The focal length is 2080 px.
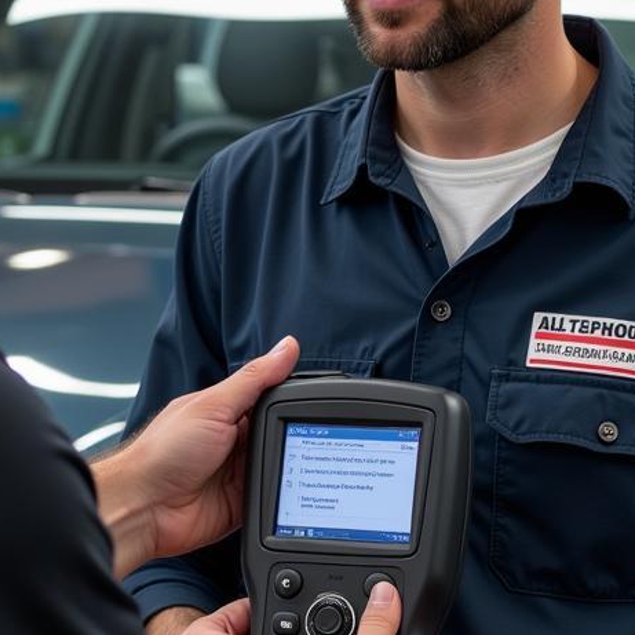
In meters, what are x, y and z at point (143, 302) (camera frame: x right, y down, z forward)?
(-0.24, -0.02, 2.82)

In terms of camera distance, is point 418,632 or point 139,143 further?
point 139,143

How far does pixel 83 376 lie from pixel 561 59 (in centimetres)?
83

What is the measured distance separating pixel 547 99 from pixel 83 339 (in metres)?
0.90

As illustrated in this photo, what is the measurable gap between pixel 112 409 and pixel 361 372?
65 cm

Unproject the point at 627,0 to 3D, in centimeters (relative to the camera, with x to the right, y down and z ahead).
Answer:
(51, -52, 343)

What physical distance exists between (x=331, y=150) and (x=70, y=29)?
190 cm

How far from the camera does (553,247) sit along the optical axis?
6.23 feet

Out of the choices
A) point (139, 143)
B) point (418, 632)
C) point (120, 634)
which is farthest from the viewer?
point (139, 143)

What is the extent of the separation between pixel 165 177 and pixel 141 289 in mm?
798

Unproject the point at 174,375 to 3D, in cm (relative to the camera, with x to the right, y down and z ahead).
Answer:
(-14, 6, 207)

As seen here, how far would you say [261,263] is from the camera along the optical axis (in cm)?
201

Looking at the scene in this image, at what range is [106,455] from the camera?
1888 mm

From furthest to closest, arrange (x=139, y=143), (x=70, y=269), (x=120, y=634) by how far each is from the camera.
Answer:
(x=139, y=143), (x=70, y=269), (x=120, y=634)

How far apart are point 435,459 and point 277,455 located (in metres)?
0.15

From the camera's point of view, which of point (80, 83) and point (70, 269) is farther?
point (80, 83)

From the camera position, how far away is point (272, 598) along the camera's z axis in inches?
70.4

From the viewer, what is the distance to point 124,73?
387cm

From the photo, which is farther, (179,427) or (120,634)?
(179,427)

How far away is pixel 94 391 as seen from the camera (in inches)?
100

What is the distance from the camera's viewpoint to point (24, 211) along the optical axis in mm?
3348

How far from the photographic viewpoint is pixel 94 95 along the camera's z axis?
3915mm

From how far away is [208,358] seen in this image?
6.76 ft
